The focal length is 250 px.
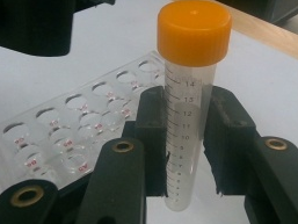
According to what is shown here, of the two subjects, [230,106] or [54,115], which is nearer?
[230,106]

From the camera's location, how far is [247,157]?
0.07 m

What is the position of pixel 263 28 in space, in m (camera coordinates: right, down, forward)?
(0.209, -0.152, 0.443)

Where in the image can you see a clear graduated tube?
[188, 134]

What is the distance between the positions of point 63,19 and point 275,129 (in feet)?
0.80

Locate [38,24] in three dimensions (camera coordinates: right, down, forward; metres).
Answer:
(-0.034, -0.027, 0.080)

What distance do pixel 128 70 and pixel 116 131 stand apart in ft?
0.24

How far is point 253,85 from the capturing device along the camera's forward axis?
310mm

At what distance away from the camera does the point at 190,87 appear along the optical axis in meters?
0.07

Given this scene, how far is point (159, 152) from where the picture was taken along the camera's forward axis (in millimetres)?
76

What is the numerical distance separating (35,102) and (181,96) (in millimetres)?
281

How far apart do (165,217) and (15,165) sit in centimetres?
11.9

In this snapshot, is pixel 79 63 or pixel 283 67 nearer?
pixel 283 67

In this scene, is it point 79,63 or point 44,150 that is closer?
point 44,150

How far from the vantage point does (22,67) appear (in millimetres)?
364

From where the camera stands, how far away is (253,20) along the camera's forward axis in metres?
0.47

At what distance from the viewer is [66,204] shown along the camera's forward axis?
67 mm

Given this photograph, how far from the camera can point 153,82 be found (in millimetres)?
218
